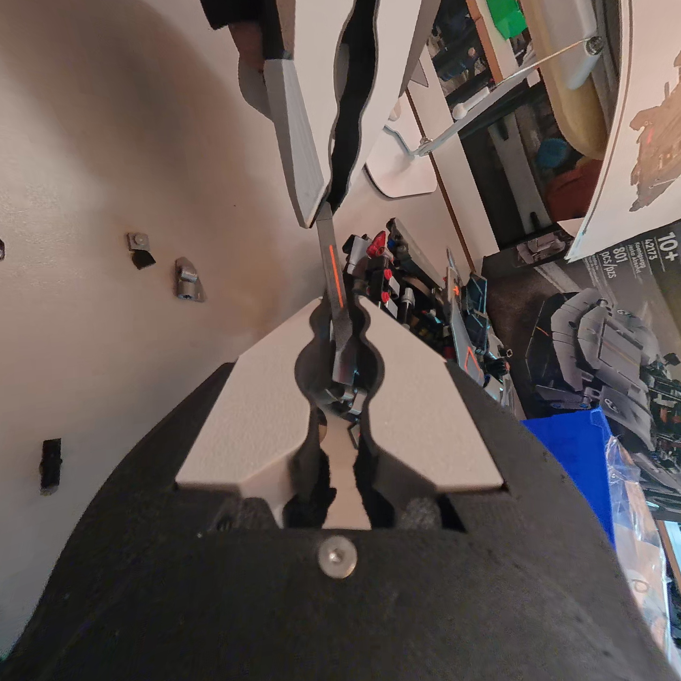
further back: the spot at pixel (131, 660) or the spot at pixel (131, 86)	the spot at pixel (131, 86)
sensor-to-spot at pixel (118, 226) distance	15 cm
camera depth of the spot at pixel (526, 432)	7 cm
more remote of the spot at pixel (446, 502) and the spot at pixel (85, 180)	the spot at pixel (85, 180)
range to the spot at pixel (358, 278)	21 cm
